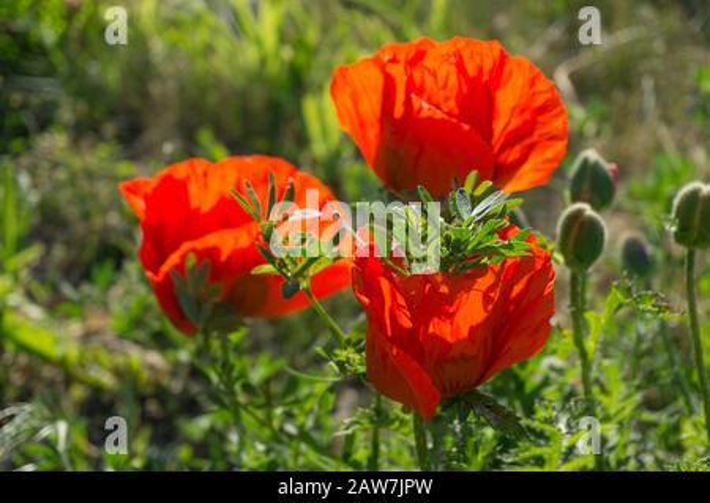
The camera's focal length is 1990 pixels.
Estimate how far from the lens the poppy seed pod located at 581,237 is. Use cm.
94.9 centimetres.
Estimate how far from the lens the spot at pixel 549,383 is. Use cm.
107.6 centimetres.
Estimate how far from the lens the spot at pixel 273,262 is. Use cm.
86.1 centimetres.
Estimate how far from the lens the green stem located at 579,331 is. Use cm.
98.1 centimetres.
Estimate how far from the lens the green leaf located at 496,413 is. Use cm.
86.0 centimetres.
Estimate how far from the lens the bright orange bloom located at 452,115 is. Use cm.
89.0 centimetres.
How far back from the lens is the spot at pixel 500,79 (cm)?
89.3 centimetres.
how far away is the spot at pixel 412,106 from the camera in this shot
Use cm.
89.3 centimetres.
